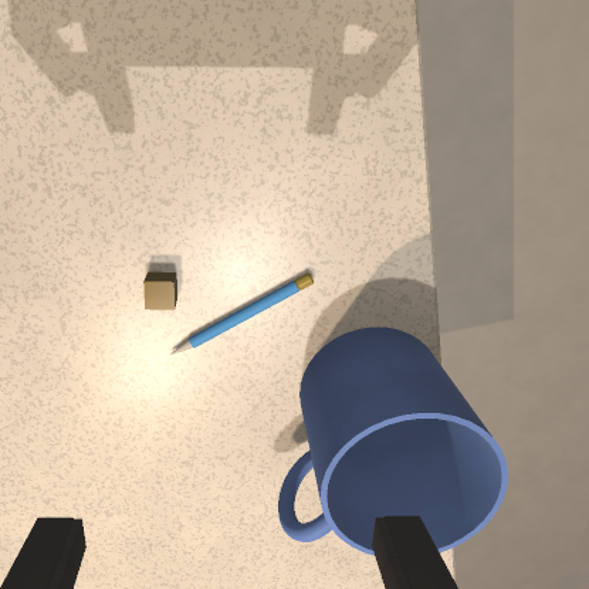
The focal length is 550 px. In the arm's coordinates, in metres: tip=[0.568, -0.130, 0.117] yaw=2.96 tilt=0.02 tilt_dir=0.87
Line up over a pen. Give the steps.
Pen: at (246, 312)
Going straight down, the gripper lands at: (231, 274)
Gap right in the image ≈ 0.009 m
Gap up in the image ≈ -0.022 m
Image right, in the arm's axes = (cos(yaw), sin(yaw)) = (cos(2.96), sin(2.96)) = (-0.984, 0.181)
Image up, in the arm's axes = (-sin(yaw), cos(yaw)) = (-0.181, -0.984)
Move = gap right * image right + gap up * image up = 0.009 * (-0.984, 0.181) + (-0.022) * (-0.181, -0.984) = (-0.005, 0.023) m
Goal = tip + move = (0.568, -0.130) + (-0.005, 0.023) = (0.563, -0.107) m
Distance to move = sqrt((-0.005)^2 + 0.023^2) = 0.024 m
Lined up to begin with (within 0.02 m)? 0.024 >= 0.02, so no
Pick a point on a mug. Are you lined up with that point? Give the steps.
Mug: at (395, 456)
Going straight down, the gripper lands at: (231, 274)
Gap right in the image ≈ 0.106 m
Gap up in the image ≈ -0.116 m
Image right, in the arm's axes = (cos(yaw), sin(yaw)) = (cos(2.96), sin(2.96)) = (-0.984, 0.181)
Image up, in the arm's axes = (-sin(yaw), cos(yaw)) = (-0.181, -0.984)
Move = gap right * image right + gap up * image up = 0.106 * (-0.984, 0.181) + (-0.116) * (-0.181, -0.984) = (-0.083, 0.133) m
Goal = tip + move = (0.568, -0.130) + (-0.083, 0.133) = (0.485, 0.003) m
Distance to move = sqrt((-0.083)^2 + 0.133^2) = 0.157 m
Lined up (within 0.02 m)? 0.157 >= 0.02, so no
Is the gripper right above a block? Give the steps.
Block: at (161, 291)
Going straight down, the gripper lands at: (231, 274)
Gap right in the image ≈ -0.039 m
Gap up in the image ≈ -0.005 m
Image right, in the arm's axes = (cos(yaw), sin(yaw)) = (cos(2.96), sin(2.96)) = (-0.984, 0.181)
Image up, in the arm's axes = (-sin(yaw), cos(yaw)) = (-0.181, -0.984)
Move = gap right * image right + gap up * image up = -0.039 * (-0.984, 0.181) + (-0.005) * (-0.181, -0.984) = (0.039, -0.002) m
Goal = tip + move = (0.568, -0.130) + (0.039, -0.002) = (0.607, -0.132) m
Distance to move = sqrt(0.039^2 + (-0.002)^2) = 0.039 m
Lined up (within 0.02 m)? 0.039 >= 0.02, so no
